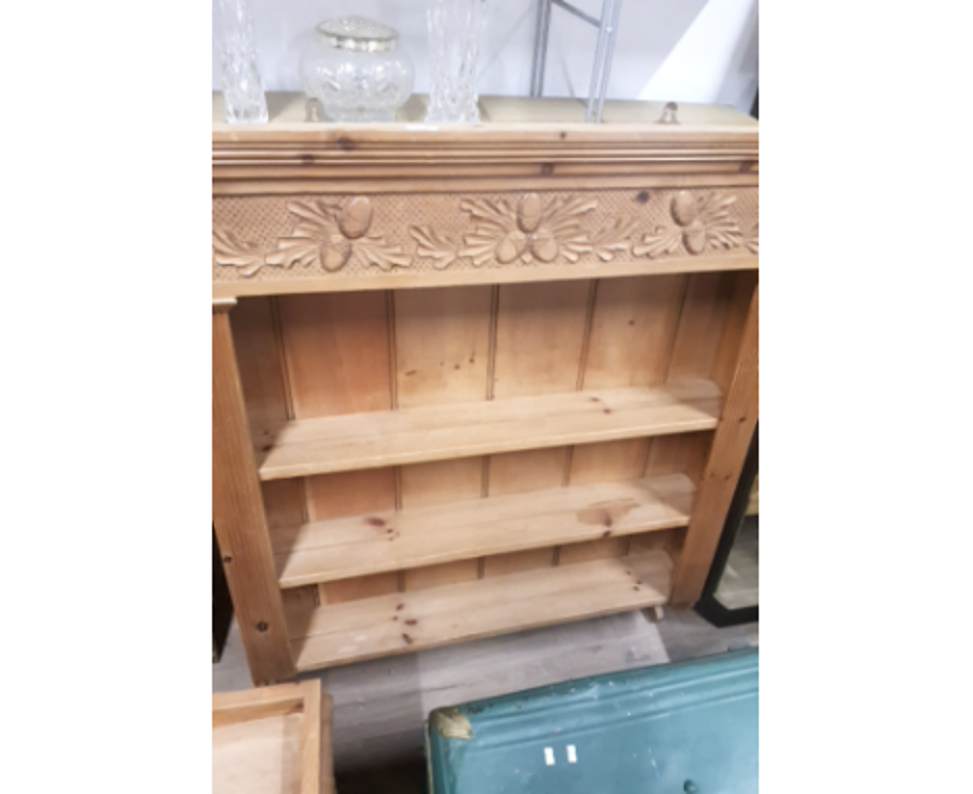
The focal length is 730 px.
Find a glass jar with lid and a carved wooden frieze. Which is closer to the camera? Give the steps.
Glass jar with lid: pixel (356, 69), depth ≈ 111.2 cm
Carved wooden frieze: pixel (475, 229), depth ≈ 123.6 cm
Compare the depths: 111.2 < 123.6
Closer to the camera: glass jar with lid
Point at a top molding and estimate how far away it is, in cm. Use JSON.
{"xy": [483, 144], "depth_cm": 113.7}
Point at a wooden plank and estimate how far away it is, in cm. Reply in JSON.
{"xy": [489, 427], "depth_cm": 157.4}
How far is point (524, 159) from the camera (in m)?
1.169
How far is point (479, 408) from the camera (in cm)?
162.3
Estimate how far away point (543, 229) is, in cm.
126.9
